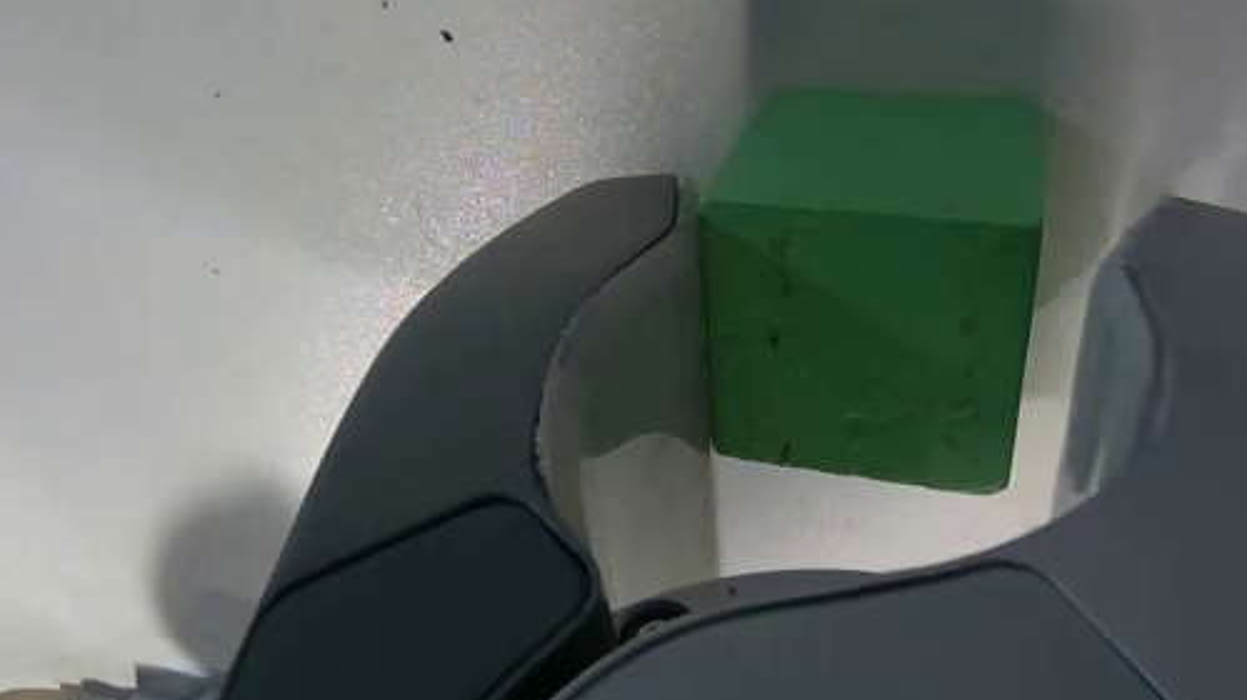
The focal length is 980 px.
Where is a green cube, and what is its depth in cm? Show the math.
Pixel: (868, 221)
Edge pixels: (705, 283), (1032, 296)
Apparent span = sqrt((1032 - 705)**2 + (296 - 283)**2) = 327 px
True span ~ 3.6 cm
Distance from the camera = focal length * true span / apparent span = 980 * 3.6 / 327 = 10.8 cm
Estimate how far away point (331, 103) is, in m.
0.173
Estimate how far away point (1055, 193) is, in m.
0.142
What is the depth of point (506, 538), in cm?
7.0
